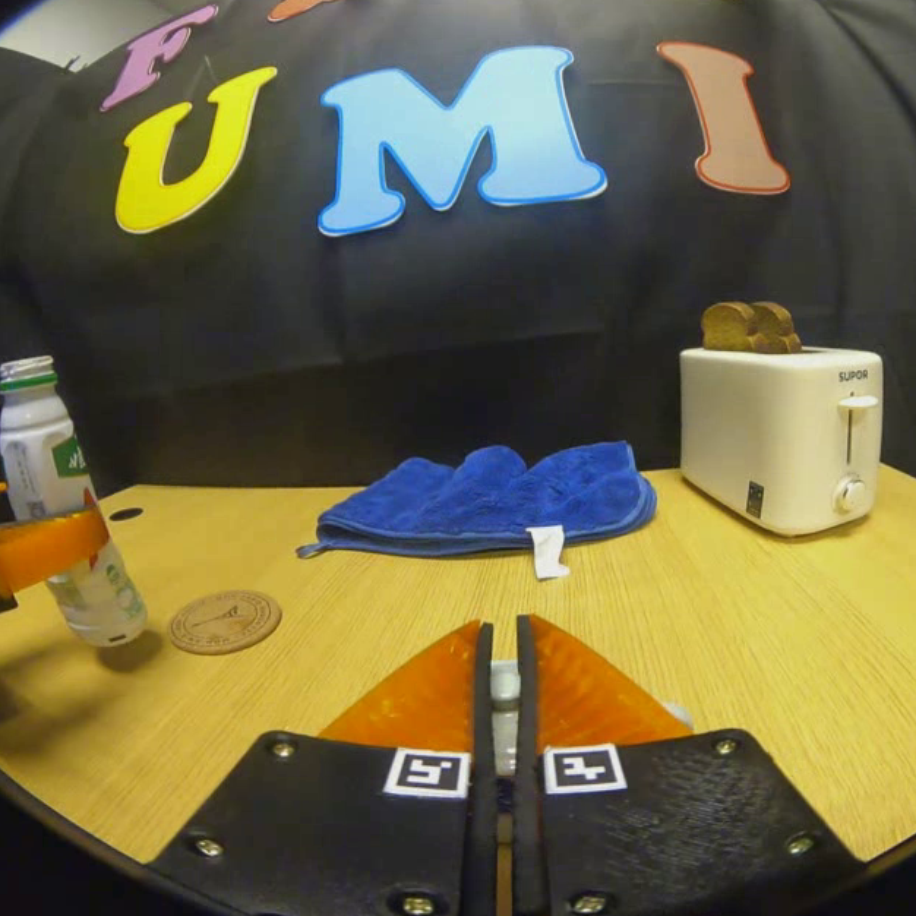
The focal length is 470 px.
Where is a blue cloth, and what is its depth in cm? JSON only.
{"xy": [438, 511], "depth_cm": 37.7}
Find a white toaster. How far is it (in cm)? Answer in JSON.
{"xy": [783, 411], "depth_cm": 30.5}
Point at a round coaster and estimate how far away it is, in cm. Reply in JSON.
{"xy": [224, 621], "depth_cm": 25.4}
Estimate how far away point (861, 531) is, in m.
0.293
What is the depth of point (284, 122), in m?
0.553
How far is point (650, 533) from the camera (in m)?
0.372
